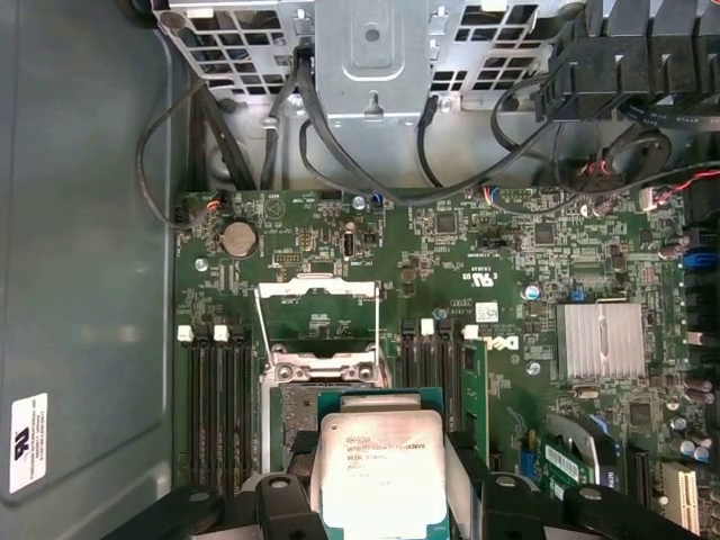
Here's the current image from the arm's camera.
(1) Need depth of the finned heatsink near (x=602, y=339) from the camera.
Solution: approximately 0.251 metres
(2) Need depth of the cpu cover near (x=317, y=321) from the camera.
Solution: approximately 0.263 metres
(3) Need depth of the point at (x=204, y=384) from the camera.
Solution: approximately 0.259 metres
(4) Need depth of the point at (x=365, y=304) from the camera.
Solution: approximately 0.263 metres
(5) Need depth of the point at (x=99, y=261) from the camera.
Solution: approximately 0.197 metres
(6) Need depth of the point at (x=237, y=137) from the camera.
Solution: approximately 0.289 metres
